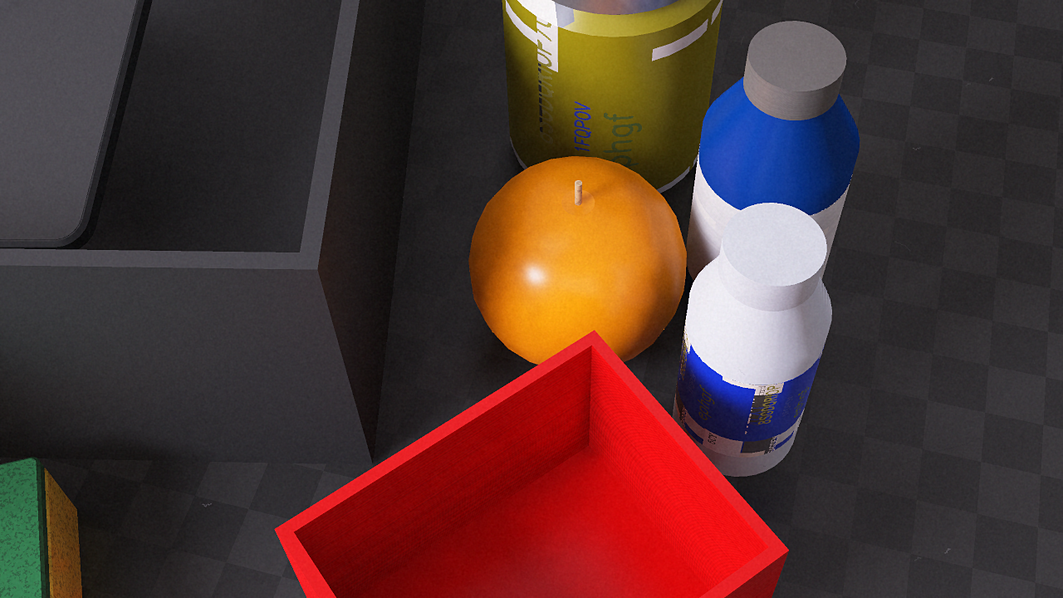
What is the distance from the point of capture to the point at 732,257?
365 mm

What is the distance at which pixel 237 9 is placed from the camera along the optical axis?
0.576m

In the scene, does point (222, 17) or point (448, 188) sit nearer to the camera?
point (448, 188)

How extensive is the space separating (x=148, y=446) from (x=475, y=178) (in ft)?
0.555

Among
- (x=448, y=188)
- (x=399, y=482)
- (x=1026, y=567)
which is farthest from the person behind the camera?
(x=448, y=188)

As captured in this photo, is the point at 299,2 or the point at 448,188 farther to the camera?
the point at 299,2

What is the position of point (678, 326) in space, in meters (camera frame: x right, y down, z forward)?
(0.055, 0.011, 0.479)

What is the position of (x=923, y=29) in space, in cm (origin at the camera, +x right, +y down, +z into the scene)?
(17.4, -12.0, 56.3)

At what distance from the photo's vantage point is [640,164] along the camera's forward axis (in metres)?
0.487

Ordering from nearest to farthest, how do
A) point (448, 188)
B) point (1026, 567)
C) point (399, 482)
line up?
point (399, 482) → point (1026, 567) → point (448, 188)

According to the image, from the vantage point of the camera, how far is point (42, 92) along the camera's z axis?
458 mm

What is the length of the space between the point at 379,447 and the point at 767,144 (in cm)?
17.3

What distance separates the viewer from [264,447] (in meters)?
0.441

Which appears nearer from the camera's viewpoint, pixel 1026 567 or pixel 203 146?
pixel 1026 567

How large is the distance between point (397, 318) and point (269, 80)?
0.137m

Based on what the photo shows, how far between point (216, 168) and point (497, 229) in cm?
15.5

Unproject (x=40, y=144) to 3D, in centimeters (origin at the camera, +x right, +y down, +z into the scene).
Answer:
(-17.4, -5.4, 44.9)

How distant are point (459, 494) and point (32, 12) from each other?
9.63 inches

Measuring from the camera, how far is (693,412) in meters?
0.424

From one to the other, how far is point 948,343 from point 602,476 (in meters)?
0.142

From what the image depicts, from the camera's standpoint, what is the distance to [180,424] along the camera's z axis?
1.409 feet

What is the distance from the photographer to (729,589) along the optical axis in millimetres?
348

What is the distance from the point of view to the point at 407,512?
0.397 meters
